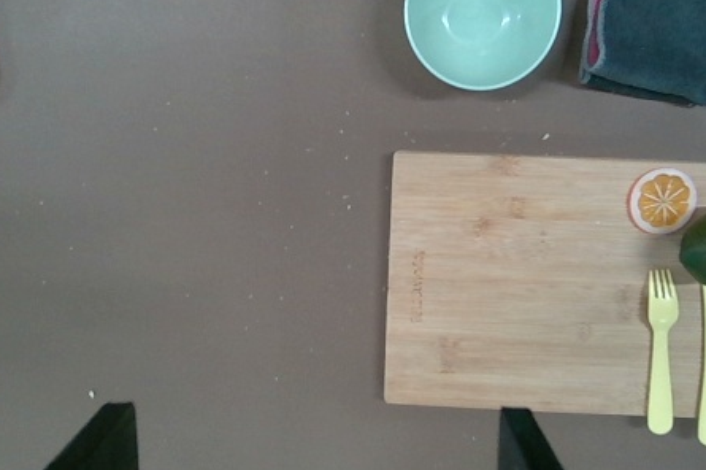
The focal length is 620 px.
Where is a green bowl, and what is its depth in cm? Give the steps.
Location: (481, 13)
Edge pixels: (405, 9), (560, 9)
Size in pixels = 560 - 405 = 155 px
Physical size ≈ 11.8 cm
Distance from the camera = focal length · physical size / size in pixels = 620 · 11.8 / 155 = 47.2 cm
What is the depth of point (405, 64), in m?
0.533
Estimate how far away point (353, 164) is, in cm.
55.2
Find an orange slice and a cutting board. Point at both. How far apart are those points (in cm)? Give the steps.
Orange slice: pixel (665, 196), depth ≈ 52.2 cm
Cutting board: pixel (521, 259), depth ≈ 54.4 cm
Gap in the image plane ≈ 13.1 cm
Depth gap = 54.4 - 52.2 = 2.2 cm
Distance = √(gap in the image plane² + depth gap²) = √(13.1² + 2.2²) = 13.3 cm
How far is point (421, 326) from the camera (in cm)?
56.2
